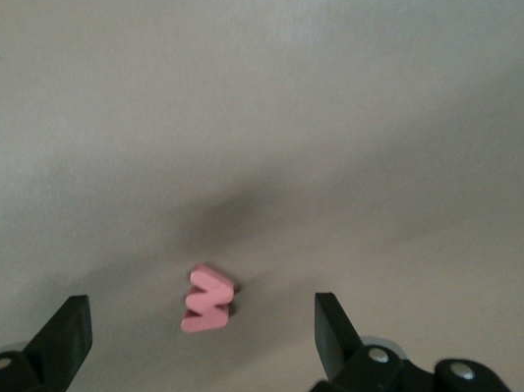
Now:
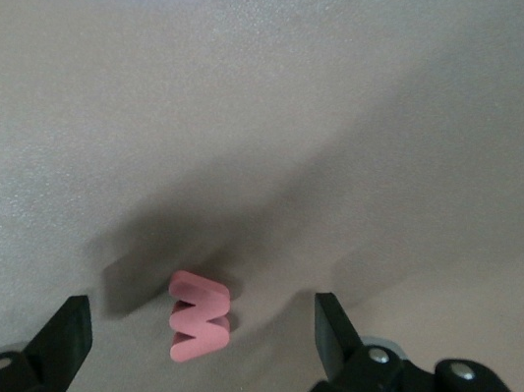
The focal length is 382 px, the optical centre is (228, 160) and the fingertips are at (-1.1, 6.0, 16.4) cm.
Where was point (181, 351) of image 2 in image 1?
[190, 324]
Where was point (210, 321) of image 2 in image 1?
[216, 306]
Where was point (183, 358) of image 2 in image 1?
[191, 330]
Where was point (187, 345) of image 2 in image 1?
[195, 321]
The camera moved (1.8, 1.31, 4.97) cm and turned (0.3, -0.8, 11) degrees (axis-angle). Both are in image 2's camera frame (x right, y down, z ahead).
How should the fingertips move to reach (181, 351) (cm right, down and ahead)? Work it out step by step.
Match in image 1: (190, 324)
Lens distortion: small
With the camera's turn undone = (190, 324) rotated by (-0.3, 0.8, -11) degrees = (227, 330)
Shift in x = 227 - 181 = 46 px
Pixels from centre = 227 - 228 = -1 px
Depth = (focal length · move right - pixels from centre · move ahead) / shift = (382 · 1.8 - (-1) · 4.97) / 46 = (687.6 - (-4.97)) / 46 = 692.57 / 46 = 15.1 cm
Right of the camera = (x - centre x) · depth / focal length = (181 - 228) · 15.1 / 382 = -1.9 cm
Down from the camera = (y - centre y) · depth / focal length = (351 - 160) · 15.1 / 382 = 7.5 cm
From the fingertips = (right, down, depth) - fingertips = (-1.9, 7.5, 15.1) - (-1.1, 6.0, 16.4) = (-0.8, 1.5, -1.3) cm
Between the fingers? maybe
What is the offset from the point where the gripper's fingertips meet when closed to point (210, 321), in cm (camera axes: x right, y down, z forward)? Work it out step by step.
Match in image 1: (216, 306)
Lens distortion: small
With the camera's turn undone = (216, 306) rotated by (-0.3, 0.8, -11) degrees = (250, 307)
Shift in x = 250 - 210 = 40 px
Pixels from centre = 250 - 228 = 22 px
Depth = (focal length · move right - pixels from centre · move ahead) / shift = (382 · 1.8 - 22 · 4.97) / 40 = (687.6 - 109.34) / 40 = 578.26 / 40 = 14.5 cm
Right of the camera = (x - centre x) · depth / focal length = (210 - 228) · 14.5 / 382 = -0.7 cm
Down from the camera = (y - centre y) · depth / focal length = (321 - 160) · 14.5 / 382 = 6.1 cm
From the fingertips = (right, down, depth) - fingertips = (-0.7, 6.1, 14.5) - (-1.1, 6.0, 16.4) = (0.4, 0.1, -1.9) cm
Between the fingers? yes
